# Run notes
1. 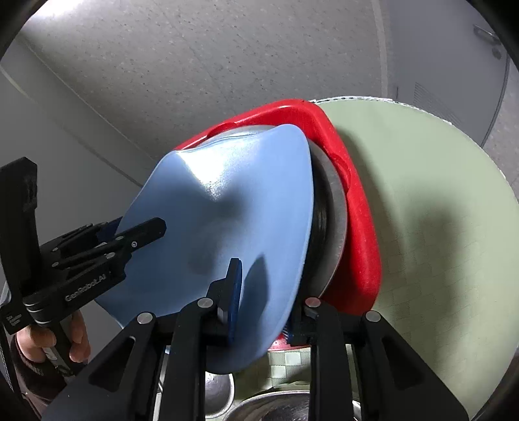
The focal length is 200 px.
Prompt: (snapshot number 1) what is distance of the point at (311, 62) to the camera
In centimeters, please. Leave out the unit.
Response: 104.0

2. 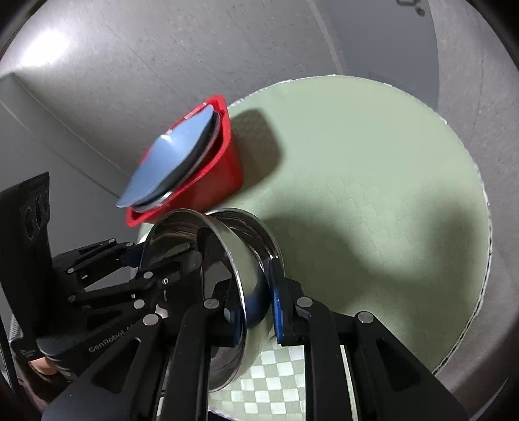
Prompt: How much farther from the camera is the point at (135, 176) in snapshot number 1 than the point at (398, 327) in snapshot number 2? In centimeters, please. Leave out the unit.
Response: 112.7

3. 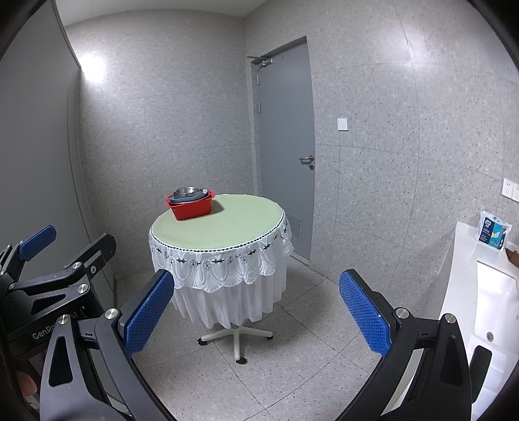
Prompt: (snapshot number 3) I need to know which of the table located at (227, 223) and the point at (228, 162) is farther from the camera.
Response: point at (228, 162)

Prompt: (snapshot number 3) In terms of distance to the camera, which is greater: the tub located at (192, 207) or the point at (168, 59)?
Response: point at (168, 59)

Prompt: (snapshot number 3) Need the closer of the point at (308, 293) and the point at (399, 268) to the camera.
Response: point at (399, 268)

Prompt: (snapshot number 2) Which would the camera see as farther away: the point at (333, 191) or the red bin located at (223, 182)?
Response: red bin located at (223, 182)

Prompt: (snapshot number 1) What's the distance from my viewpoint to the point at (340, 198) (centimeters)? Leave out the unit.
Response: 12.0

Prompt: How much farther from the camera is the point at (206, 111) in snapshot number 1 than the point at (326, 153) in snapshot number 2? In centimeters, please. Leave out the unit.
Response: 104.8

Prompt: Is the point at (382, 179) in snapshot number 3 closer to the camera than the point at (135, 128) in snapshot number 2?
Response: Yes

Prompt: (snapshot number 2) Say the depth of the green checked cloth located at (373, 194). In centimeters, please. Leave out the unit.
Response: 18.1

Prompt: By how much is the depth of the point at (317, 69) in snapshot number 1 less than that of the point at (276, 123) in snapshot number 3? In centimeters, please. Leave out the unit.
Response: 72.8

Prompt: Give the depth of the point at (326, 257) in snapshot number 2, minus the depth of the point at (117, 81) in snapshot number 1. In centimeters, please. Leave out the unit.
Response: -65.5

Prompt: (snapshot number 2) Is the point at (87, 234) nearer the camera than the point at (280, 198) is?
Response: No

